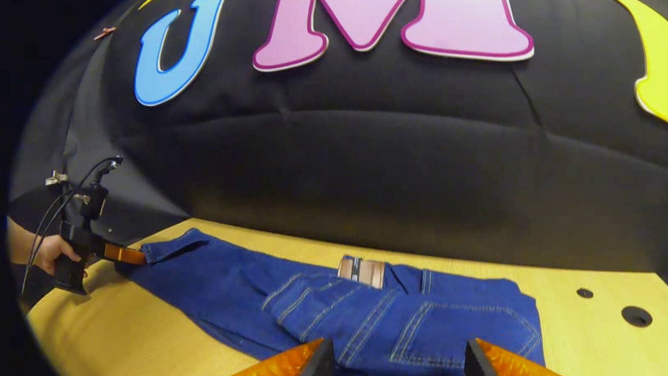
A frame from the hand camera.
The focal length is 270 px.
camera range to the point at (494, 231):
12.8 inches.
the point at (386, 209) range from camera:
15.3 inches.
distance from camera to the point at (484, 213):
12.6 inches.
the point at (352, 107)–the point at (228, 245) distance:
14.3 inches.
the point at (228, 245) distance to camera:
18.9 inches.
the point at (481, 271) camera depth:
13.4 inches.
